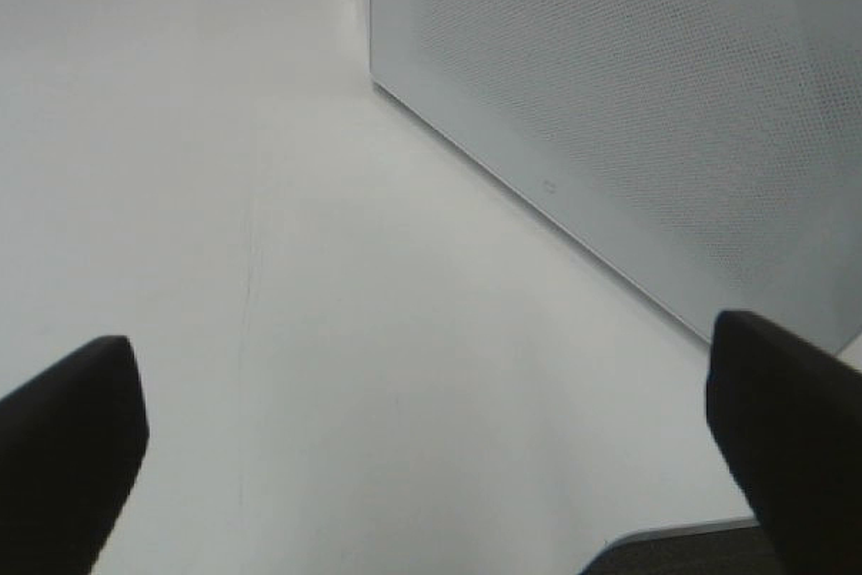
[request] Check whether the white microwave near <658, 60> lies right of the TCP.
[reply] yes
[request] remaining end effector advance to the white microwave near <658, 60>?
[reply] I'd say 23 cm.
